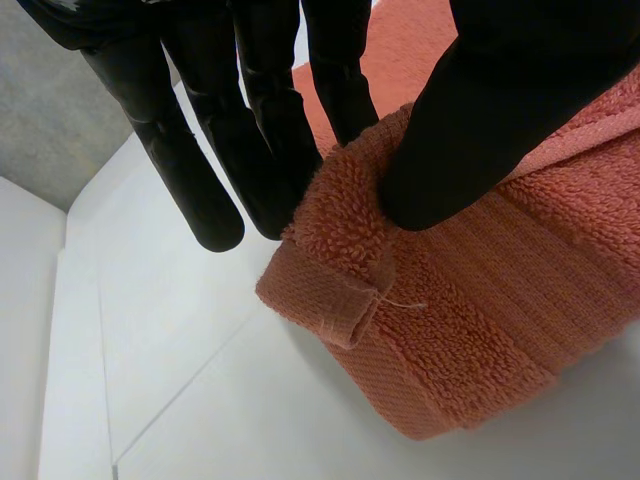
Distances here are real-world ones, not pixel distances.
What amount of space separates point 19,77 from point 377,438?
670mm

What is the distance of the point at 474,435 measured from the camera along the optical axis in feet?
0.44

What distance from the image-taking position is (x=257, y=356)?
0.21 m

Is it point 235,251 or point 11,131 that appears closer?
point 235,251

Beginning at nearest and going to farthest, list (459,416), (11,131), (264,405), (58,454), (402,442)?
(459,416)
(402,442)
(264,405)
(58,454)
(11,131)

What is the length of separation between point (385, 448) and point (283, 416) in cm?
5.2

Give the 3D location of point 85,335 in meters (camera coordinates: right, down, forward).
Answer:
(-0.203, 0.080, 0.336)

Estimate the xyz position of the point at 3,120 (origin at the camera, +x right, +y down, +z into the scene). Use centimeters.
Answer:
(-45.7, -17.7, 56.0)

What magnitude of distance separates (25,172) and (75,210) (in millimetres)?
99

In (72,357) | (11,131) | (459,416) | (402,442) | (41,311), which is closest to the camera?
(459,416)

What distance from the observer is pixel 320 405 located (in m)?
0.17

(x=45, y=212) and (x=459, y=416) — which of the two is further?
(x=45, y=212)

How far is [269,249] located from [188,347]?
0.08 metres

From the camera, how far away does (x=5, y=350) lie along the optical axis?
1.101ft

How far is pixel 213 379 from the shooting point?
0.22m

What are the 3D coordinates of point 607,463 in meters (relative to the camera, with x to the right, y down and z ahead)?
(0.082, 0.063, 0.111)

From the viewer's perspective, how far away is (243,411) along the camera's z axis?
193 mm

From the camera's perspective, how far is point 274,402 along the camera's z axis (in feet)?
0.61

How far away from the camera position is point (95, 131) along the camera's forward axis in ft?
2.03

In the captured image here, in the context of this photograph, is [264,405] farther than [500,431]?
Yes

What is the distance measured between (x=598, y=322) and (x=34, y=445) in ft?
1.17

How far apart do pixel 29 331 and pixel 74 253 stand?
13.1 cm

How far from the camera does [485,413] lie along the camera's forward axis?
0.12 meters
